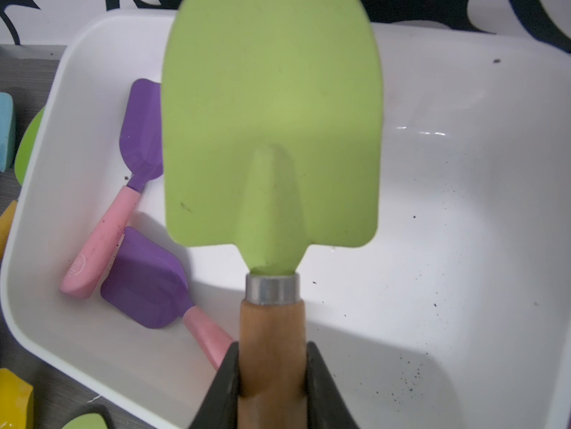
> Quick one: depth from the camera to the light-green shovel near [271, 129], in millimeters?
Approximately 78 millimeters.
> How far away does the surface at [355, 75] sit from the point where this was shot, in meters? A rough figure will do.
Approximately 0.08 meters.
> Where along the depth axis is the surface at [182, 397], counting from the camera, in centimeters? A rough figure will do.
Approximately 16 centimeters.
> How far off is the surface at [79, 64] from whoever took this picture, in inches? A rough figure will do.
Approximately 7 inches.
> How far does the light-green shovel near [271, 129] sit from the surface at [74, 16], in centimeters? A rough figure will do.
Approximately 36 centimeters.
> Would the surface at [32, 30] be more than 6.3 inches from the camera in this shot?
Yes.
